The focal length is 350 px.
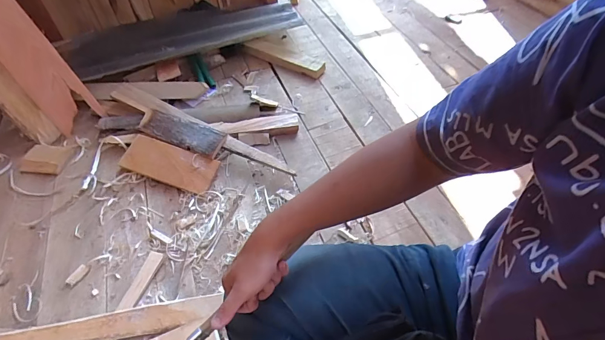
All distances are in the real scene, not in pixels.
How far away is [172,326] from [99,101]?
718 mm

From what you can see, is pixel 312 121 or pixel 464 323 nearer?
pixel 464 323

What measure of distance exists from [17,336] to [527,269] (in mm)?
779

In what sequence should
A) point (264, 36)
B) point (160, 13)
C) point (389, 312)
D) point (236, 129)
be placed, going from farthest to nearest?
point (160, 13) > point (264, 36) > point (236, 129) > point (389, 312)

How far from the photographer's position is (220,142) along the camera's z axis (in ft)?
2.84

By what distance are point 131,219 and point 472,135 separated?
2.386 ft

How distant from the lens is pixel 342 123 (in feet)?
3.12

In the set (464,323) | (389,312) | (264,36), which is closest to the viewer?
(464,323)

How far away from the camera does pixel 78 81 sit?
97.1 cm

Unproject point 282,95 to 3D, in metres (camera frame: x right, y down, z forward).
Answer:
(-0.059, -0.223, 1.056)

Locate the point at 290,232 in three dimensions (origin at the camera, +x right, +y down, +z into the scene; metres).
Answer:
(-0.014, 0.073, 0.413)

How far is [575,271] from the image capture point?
215mm

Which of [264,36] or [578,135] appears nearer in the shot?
[578,135]

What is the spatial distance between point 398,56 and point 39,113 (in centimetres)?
104.9

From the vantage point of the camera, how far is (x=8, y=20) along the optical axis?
84.8 cm

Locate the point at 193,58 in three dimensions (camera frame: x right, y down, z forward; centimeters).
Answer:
(-35.3, -35.9, 114.5)

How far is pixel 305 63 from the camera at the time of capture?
1.11 meters

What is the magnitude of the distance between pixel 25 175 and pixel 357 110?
2.889 feet

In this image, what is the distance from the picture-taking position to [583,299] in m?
0.22

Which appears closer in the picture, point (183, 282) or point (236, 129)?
point (183, 282)

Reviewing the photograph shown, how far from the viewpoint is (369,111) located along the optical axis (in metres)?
0.98

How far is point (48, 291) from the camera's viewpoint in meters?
0.69

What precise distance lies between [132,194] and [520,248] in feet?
2.62
